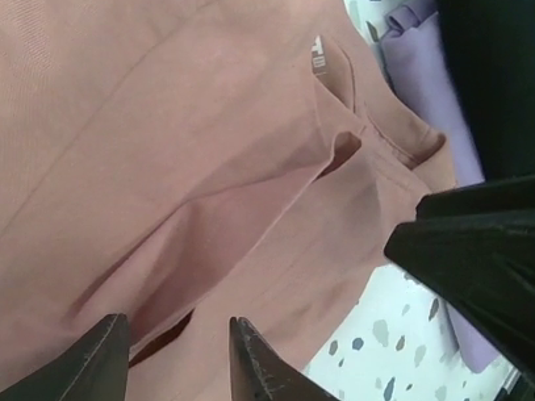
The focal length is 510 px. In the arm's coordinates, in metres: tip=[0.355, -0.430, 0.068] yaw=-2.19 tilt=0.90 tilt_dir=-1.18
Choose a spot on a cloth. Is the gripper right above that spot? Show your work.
Cloth: pixel (53, 124)
Going straight down, the gripper lands at: (124, 300)
Error right in the picture: about -0.024 m
Error up in the picture: about 0.058 m
Picture right, in the arm's axes = (cos(yaw), sin(yaw)) = (cos(-2.19), sin(-2.19)) = (-0.580, -0.814)
Picture up, in the arm's axes = (-sin(yaw), cos(yaw)) = (0.814, -0.580)
Move = error right * picture right + error up * picture up = -0.024 * (-0.580, -0.814) + 0.058 * (0.814, -0.580) = (0.061, -0.014) m
Goal = tip + move = (0.355, -0.430) + (0.061, -0.014) = (0.416, -0.444) m
Distance to move = sqrt(0.061^2 + (-0.014)^2) = 0.063 m
Lined up (within 0.02 m)? 0.063 >= 0.02, so no
